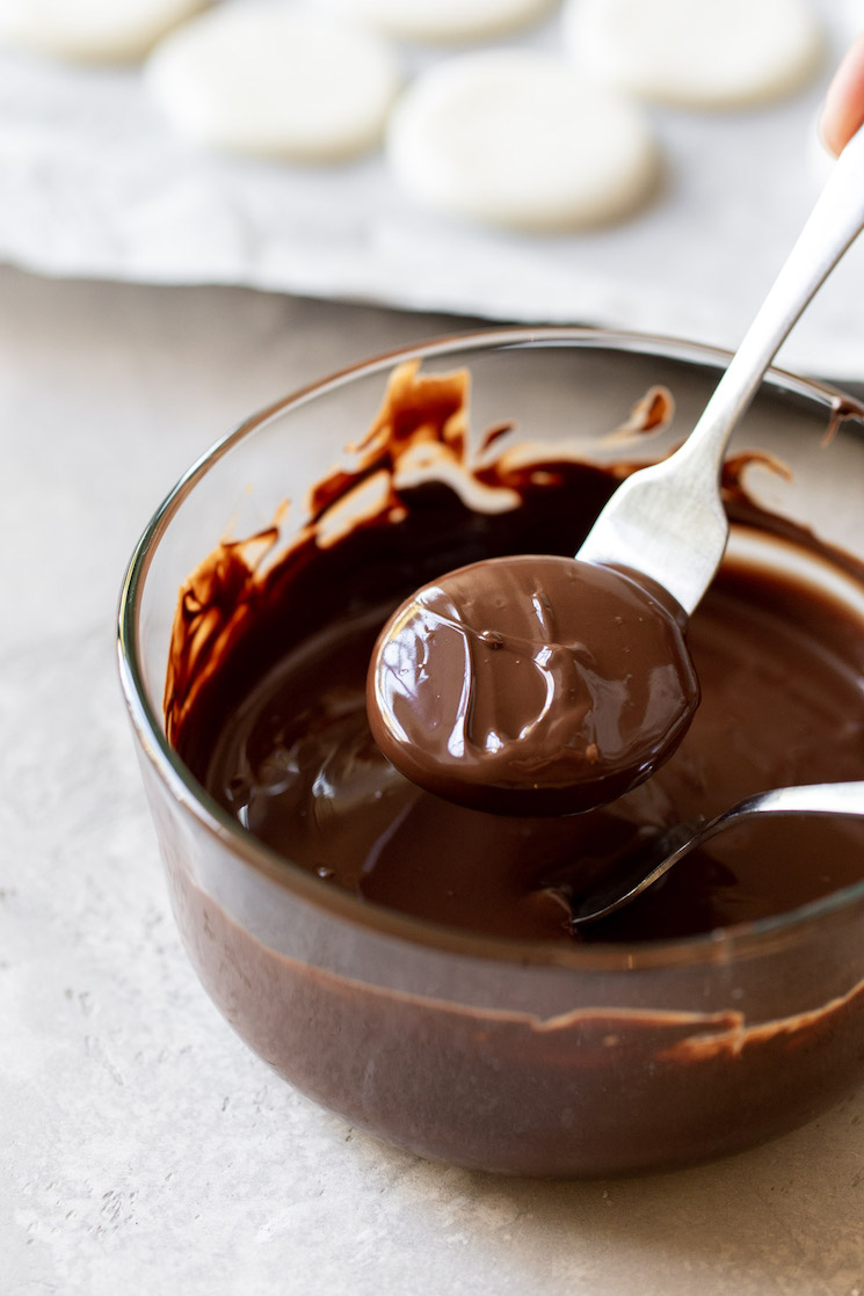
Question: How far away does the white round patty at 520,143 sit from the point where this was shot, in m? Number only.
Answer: 0.426

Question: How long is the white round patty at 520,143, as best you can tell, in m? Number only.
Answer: 0.054

